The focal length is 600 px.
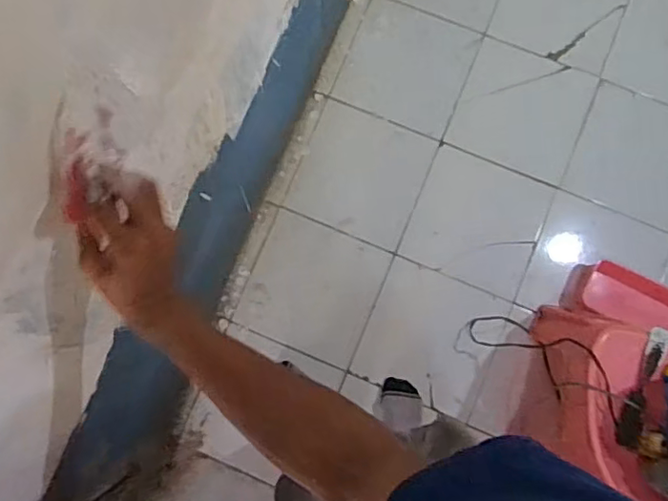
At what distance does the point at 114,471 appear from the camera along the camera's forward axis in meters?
1.052

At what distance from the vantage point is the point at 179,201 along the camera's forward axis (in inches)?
32.69

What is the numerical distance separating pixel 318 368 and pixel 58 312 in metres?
0.896

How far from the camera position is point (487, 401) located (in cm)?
142.5

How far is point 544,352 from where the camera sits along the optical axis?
4.594 ft

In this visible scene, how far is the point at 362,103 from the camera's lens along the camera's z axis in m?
1.575

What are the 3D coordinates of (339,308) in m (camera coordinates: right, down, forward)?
(0.011, 0.140, 1.465)

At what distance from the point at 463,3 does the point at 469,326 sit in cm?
86.0

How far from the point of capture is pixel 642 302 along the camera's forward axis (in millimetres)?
1421

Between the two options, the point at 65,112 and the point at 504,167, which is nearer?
the point at 65,112

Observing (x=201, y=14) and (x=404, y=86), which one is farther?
(x=404, y=86)

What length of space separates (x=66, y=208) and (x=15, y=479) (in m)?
0.356

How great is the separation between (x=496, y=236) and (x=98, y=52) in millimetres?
1176

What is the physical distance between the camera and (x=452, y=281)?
1.478 metres

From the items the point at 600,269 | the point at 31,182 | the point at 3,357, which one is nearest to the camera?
the point at 31,182

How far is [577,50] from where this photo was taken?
158.5 cm

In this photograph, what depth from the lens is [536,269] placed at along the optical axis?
1.452 metres

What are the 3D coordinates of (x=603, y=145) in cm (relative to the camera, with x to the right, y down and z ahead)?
(68.1, -26.9, 152.2)

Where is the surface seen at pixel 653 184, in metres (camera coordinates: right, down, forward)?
(0.792, -0.166, 1.502)

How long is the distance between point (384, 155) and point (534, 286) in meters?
0.484

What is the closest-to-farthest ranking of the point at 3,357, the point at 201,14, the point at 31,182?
the point at 31,182
the point at 3,357
the point at 201,14

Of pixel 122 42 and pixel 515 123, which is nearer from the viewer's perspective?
pixel 122 42

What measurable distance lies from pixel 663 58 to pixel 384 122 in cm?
73.5
